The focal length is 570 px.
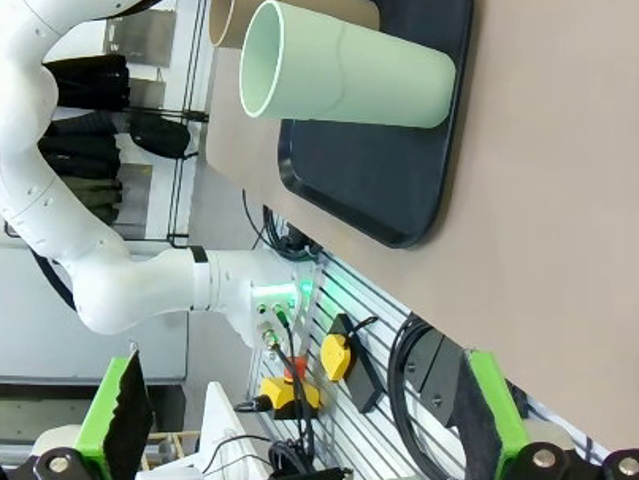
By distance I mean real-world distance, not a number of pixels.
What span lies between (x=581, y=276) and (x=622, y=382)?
72mm

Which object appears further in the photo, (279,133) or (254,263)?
(254,263)

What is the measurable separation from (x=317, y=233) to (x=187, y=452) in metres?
3.16

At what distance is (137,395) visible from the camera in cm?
13.2

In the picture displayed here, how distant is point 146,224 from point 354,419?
379.1 centimetres

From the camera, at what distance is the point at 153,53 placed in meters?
3.97

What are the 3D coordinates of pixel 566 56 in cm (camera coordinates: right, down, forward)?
(16.6, -11.9, 34.6)

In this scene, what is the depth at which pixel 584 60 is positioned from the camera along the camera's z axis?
33.3 centimetres

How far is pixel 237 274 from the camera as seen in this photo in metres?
0.98

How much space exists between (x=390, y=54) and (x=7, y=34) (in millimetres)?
486

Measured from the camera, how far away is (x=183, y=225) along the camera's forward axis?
176.02 inches

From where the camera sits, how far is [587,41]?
32.9cm

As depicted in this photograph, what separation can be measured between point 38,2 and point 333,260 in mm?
590

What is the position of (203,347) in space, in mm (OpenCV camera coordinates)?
(-779, 738, 3820)

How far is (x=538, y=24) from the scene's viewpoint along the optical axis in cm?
36.8

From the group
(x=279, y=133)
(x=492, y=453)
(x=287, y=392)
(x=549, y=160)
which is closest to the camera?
(x=492, y=453)

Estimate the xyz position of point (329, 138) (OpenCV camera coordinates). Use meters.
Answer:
(0.011, -0.116, 0.651)

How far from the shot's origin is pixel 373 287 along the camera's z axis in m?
0.83

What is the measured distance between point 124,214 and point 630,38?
431.1 centimetres

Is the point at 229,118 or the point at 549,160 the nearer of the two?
the point at 549,160

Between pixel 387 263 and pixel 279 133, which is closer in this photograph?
pixel 387 263

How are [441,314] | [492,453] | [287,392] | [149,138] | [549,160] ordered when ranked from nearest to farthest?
1. [492,453]
2. [549,160]
3. [441,314]
4. [287,392]
5. [149,138]

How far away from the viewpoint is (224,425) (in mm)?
1213
